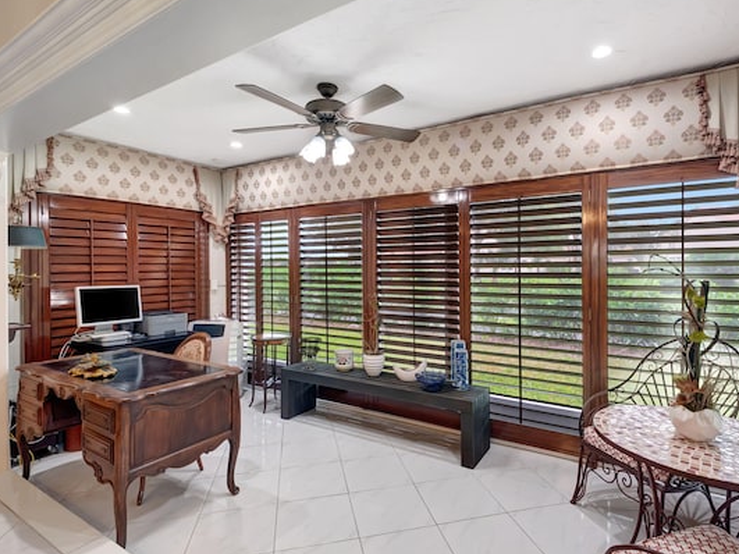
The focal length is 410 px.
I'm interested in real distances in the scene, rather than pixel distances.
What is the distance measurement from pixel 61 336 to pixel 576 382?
4.42 m

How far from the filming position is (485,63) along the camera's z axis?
2.47m

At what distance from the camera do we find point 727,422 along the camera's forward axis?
2078 millimetres

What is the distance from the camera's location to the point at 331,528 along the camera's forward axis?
7.46 ft

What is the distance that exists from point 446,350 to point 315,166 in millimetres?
2316

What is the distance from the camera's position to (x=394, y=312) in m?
3.84

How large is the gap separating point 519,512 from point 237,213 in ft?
14.1

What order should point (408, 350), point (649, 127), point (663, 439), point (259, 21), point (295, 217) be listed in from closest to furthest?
1. point (259, 21)
2. point (663, 439)
3. point (649, 127)
4. point (408, 350)
5. point (295, 217)

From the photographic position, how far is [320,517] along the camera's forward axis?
2.38 metres

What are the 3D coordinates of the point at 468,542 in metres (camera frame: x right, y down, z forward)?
(0.52, 1.38, 2.12)

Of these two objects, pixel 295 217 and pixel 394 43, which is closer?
pixel 394 43

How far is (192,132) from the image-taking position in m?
3.81

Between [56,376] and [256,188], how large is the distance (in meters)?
2.96

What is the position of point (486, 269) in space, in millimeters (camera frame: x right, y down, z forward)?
(965, -62, 3326)

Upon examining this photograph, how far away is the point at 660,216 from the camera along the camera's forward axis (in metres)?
2.61

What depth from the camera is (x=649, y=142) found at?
8.67ft

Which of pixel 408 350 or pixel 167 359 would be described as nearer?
pixel 167 359

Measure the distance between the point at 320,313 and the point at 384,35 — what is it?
2.82m

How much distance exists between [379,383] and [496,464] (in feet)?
3.49

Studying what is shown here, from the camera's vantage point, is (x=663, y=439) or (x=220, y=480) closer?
(x=663, y=439)

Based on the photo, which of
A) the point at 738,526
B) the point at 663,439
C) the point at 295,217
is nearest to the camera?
the point at 663,439

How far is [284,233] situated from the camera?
15.4 ft

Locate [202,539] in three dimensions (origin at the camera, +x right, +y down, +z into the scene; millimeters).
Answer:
(-865, 1369, 2207)
